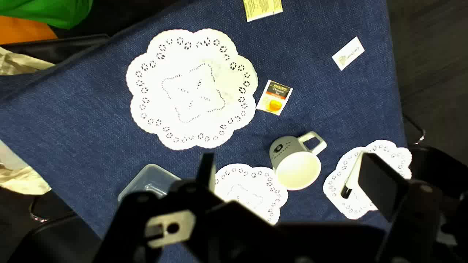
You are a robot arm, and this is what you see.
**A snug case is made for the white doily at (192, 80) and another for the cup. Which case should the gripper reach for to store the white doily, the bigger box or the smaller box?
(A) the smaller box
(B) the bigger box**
B

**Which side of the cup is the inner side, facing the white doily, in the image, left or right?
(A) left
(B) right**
A

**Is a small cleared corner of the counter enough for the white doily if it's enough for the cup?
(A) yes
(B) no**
B

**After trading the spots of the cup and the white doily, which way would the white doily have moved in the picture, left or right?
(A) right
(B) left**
A

